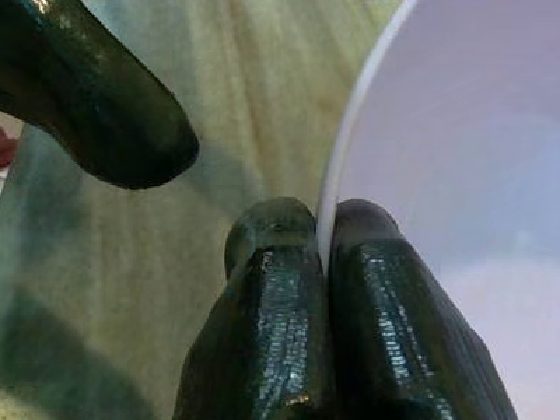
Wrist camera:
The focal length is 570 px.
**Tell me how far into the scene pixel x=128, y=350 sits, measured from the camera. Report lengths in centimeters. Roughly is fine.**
13

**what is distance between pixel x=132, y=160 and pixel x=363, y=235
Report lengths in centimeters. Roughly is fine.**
3

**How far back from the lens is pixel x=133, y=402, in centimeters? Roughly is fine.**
13

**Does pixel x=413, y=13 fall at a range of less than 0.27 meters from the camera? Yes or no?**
yes

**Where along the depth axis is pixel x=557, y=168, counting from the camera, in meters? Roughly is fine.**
0.13

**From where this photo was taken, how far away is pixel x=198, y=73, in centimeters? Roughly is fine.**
20

